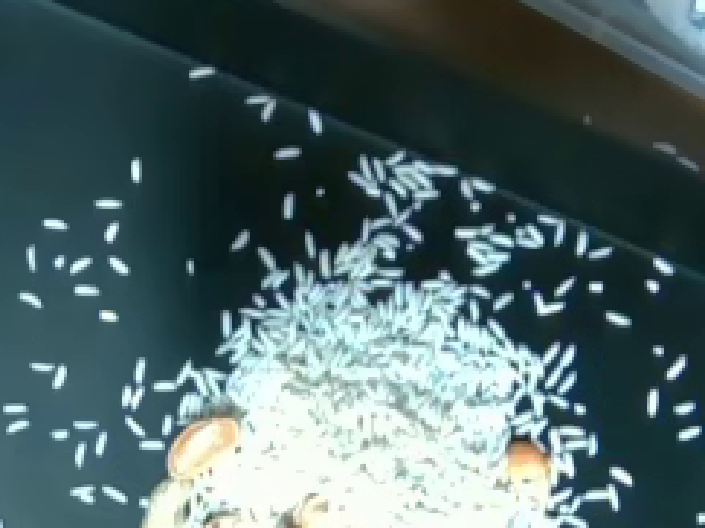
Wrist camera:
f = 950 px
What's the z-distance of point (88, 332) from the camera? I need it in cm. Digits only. 23.9
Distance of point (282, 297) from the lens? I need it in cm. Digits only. 25.0
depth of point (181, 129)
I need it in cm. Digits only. 24.8
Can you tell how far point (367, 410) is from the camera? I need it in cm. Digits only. 25.1
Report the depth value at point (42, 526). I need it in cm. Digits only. 23.3
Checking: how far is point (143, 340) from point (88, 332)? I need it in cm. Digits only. 1.5
